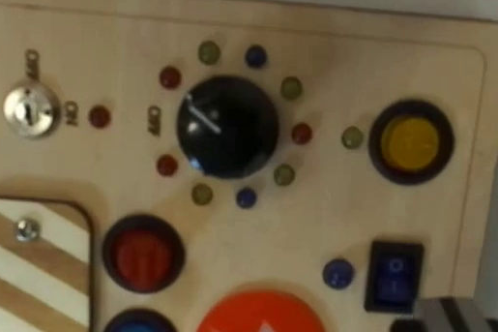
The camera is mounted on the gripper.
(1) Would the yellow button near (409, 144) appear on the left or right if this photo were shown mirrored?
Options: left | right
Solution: left
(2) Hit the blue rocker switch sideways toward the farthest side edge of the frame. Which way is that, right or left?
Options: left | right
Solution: left
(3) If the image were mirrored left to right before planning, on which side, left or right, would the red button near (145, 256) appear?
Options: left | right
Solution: right
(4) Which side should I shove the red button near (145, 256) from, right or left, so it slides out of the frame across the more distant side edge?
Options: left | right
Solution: left
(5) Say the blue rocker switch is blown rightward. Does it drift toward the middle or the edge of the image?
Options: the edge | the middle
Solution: the edge
